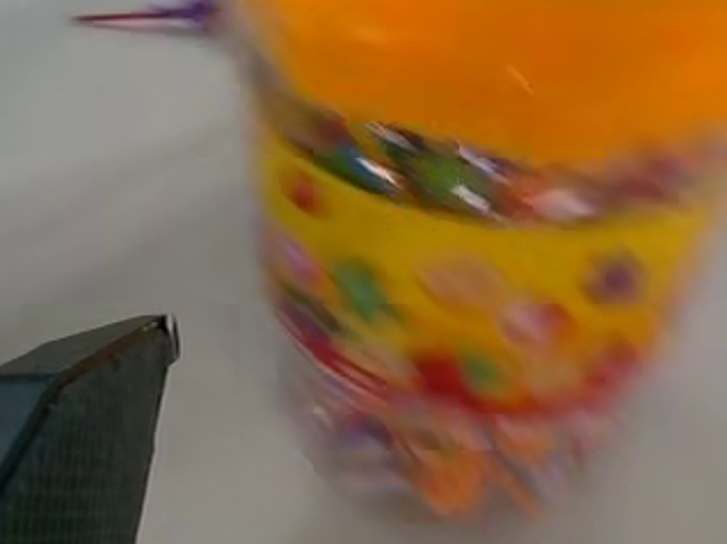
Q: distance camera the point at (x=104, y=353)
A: 87 mm
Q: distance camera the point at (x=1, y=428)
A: 72 mm
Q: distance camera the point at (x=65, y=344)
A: 89 mm
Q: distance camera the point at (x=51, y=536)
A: 72 mm
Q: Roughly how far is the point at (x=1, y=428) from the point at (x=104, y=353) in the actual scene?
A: 17 mm
